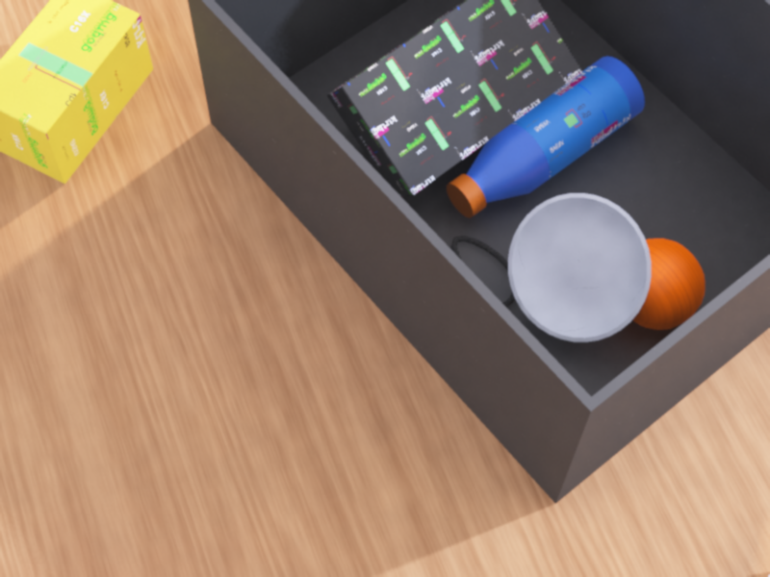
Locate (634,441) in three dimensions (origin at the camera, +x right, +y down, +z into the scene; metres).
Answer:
(0.174, 0.107, 0.960)

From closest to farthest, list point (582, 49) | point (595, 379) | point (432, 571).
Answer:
point (432, 571), point (595, 379), point (582, 49)

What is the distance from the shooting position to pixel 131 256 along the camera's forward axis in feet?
3.36

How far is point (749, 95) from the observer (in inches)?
39.34

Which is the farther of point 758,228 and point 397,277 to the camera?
point 758,228

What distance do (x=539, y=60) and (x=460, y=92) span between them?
0.227 feet

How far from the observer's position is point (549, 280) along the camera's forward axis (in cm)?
98.1

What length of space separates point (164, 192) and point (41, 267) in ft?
0.35

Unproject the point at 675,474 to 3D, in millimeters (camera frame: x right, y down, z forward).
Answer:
(200, 129, 950)

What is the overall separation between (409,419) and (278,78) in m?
0.26

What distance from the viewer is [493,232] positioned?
1.03 metres

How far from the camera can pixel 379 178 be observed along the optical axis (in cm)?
85.7

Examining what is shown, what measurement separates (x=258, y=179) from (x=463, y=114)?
16.8 centimetres

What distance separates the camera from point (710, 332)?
857mm

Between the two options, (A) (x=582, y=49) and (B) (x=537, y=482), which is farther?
(A) (x=582, y=49)

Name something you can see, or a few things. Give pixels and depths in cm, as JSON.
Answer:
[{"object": "box", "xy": [453, 87], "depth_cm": 100.4}]

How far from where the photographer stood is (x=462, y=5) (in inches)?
39.65

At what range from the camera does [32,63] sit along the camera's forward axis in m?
1.01
